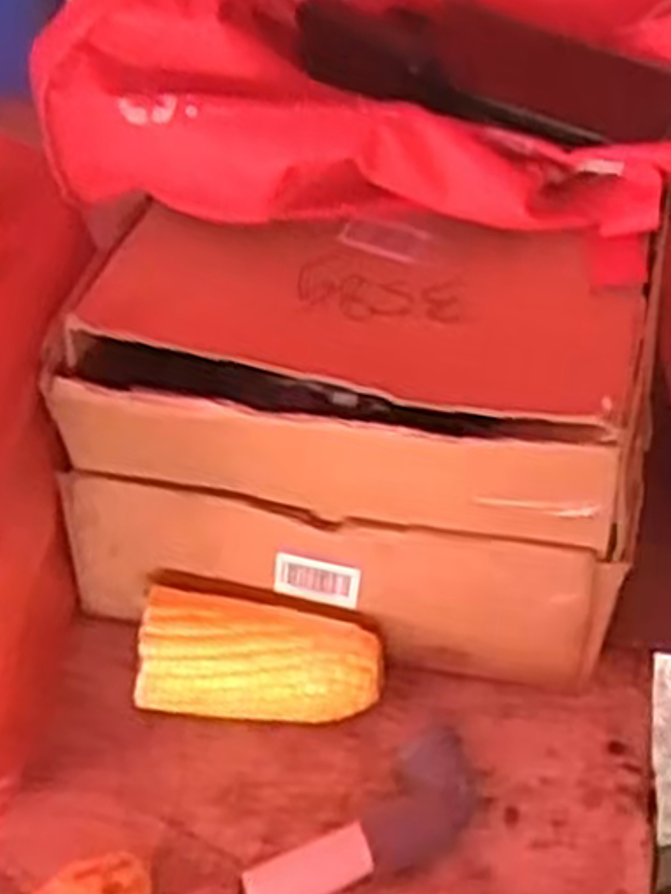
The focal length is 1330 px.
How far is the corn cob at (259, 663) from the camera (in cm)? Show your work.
Endpoints: (137, 646), (382, 679)
True size ~ 12.1 cm
Size in the image = sqrt((382 - 137)**2 + (679 - 646)**2) = 247 px
Depth = focal length * true size / size in the image = 1330 * 12.1 / 247 = 65.2 cm
